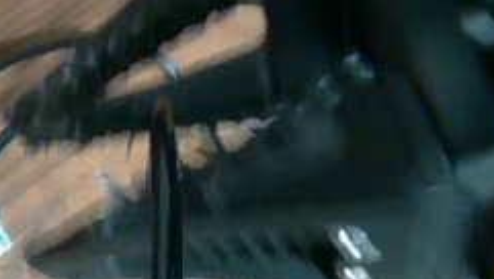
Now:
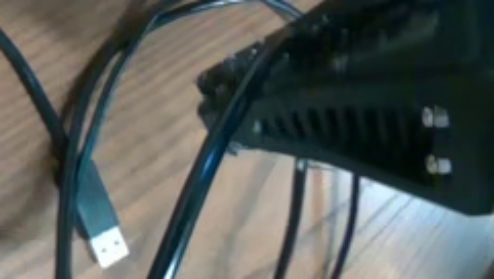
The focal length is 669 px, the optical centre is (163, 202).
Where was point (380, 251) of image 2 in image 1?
hidden
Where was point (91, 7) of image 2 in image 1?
out of view
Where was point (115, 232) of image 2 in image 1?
out of view
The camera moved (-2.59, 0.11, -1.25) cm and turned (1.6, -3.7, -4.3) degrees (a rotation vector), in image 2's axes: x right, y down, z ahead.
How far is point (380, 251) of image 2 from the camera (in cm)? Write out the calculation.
Match in image 1: hidden, so can't triangulate
Depth ~ 37.5 cm
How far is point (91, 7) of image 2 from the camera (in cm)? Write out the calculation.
Match in image 1: out of view, so can't triangulate
Depth ~ 26.0 cm
